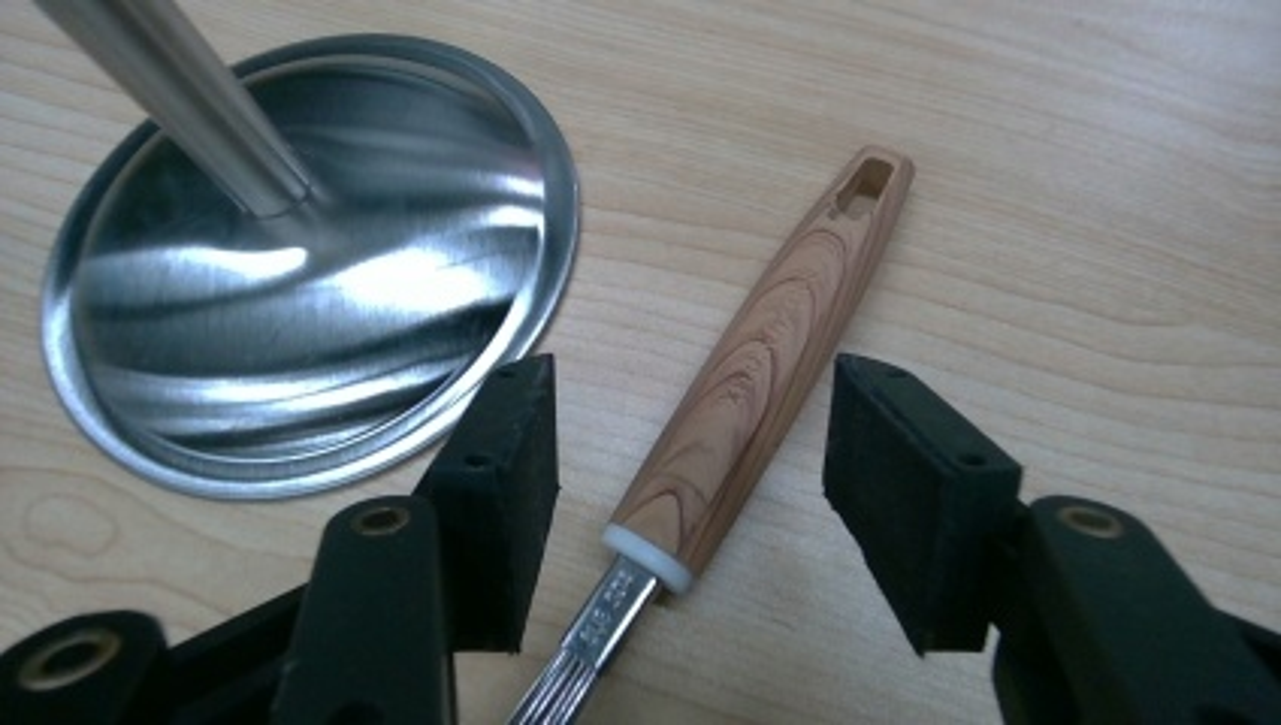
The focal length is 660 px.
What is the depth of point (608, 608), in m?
0.126
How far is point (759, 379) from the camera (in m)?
0.136
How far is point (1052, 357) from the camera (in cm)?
15.4
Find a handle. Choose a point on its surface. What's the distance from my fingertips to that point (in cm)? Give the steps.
Where the fingertips would meet: at (690, 412), depth ≈ 11.2 cm
Handle: at (678, 509), depth ≈ 12.6 cm
Ahead = object depth - fingertip depth = 12.6 - 11.2 = 1.4 cm
Right of the fingertips ≈ -0.1 cm
Down from the fingertips ≈ 1.9 cm
Distance = sqrt(ahead^2 + right^2 + down^2) = sqrt(1.4^2 + (-0.1)^2 + 1.9^2) = 2.4 cm
